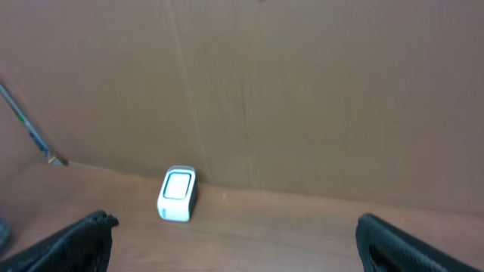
Side to side, the width of the white barcode scanner is about 4 inches.
Looking through the camera, the white barcode scanner is about 27 inches away.
At full length, the white barcode scanner measures close to 6 inches.
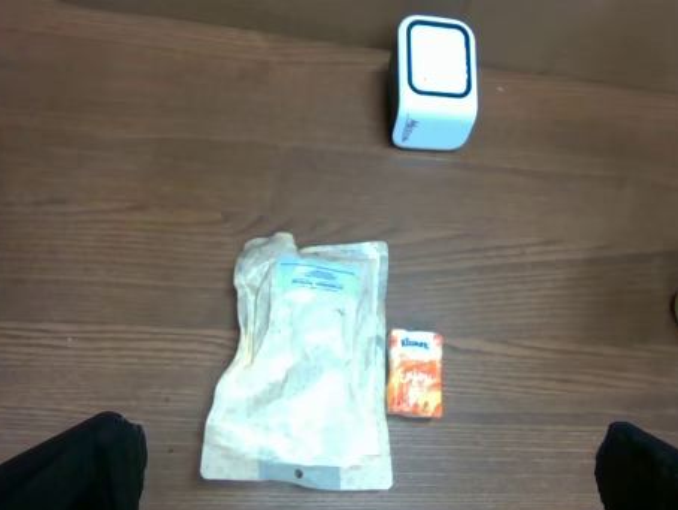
Side to side, the width of the orange tissue pack is about 2 inches.
Looking through the camera, the pale pouch at (296, 426) is about 16 inches away.
At full length, the orange tissue pack measures close to 3 inches.
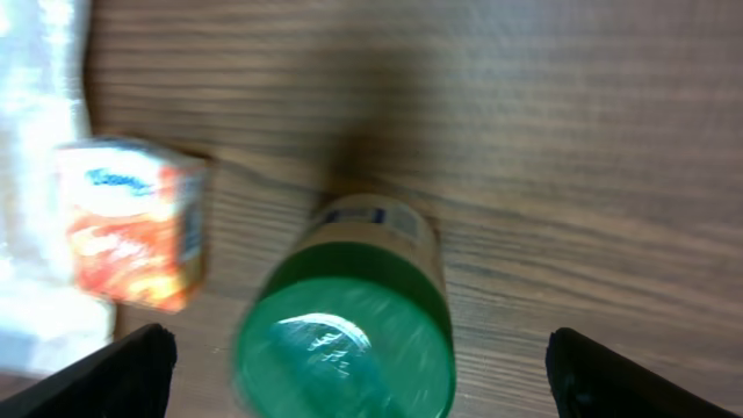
Looking through the camera, the green-capped container is about 4 inches away.
